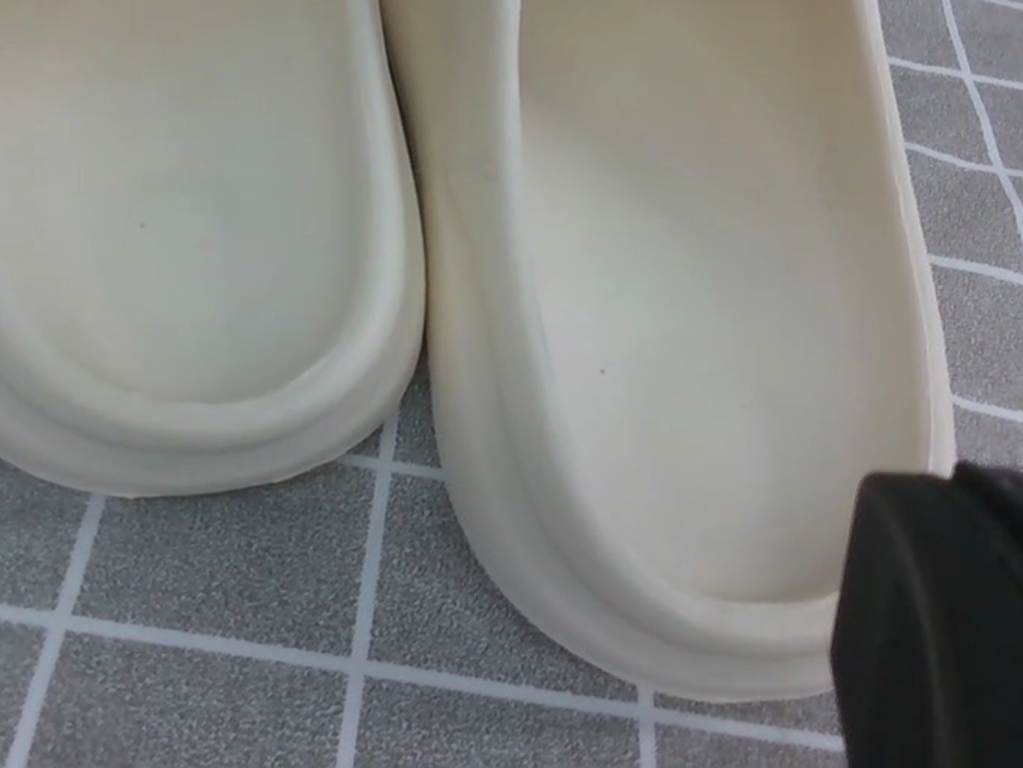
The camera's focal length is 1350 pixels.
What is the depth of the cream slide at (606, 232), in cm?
26.0
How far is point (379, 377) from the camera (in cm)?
23.3
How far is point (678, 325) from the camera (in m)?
0.258
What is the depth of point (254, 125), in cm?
26.7
